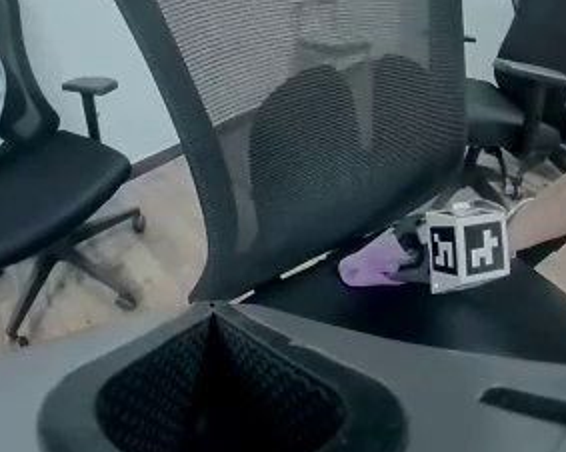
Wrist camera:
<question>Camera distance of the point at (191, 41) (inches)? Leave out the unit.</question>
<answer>8.5</answer>
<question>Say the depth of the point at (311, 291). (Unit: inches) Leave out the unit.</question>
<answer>18.7</answer>
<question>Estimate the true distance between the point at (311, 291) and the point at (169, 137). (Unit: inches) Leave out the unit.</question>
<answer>46.2</answer>
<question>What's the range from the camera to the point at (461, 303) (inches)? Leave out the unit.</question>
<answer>18.0</answer>
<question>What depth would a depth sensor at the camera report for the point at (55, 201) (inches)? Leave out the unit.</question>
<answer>23.7</answer>
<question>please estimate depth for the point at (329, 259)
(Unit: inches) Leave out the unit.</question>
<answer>20.7</answer>
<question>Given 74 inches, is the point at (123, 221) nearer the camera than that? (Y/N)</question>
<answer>Y</answer>
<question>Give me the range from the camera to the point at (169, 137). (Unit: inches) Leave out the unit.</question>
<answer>53.0</answer>
